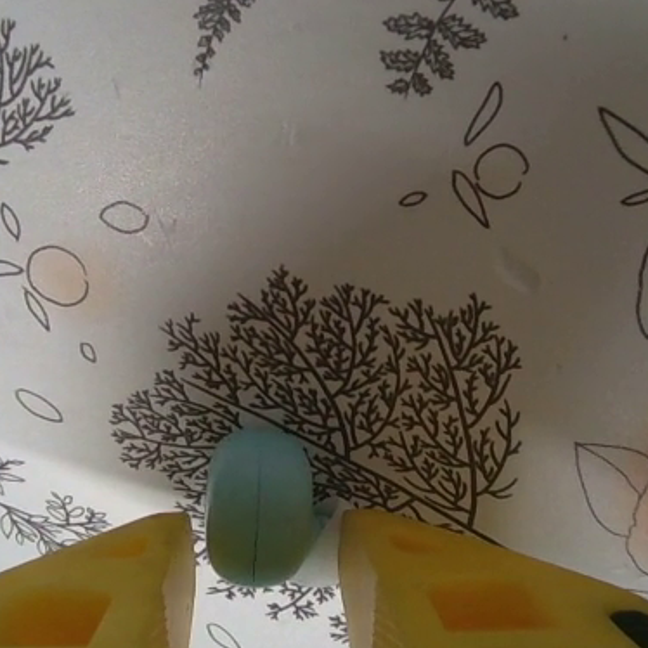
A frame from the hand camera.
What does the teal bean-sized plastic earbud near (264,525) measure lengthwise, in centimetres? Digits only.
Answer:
2.1
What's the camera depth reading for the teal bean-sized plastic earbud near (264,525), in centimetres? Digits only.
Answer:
8.8
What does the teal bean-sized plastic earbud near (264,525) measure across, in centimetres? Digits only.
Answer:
1.4
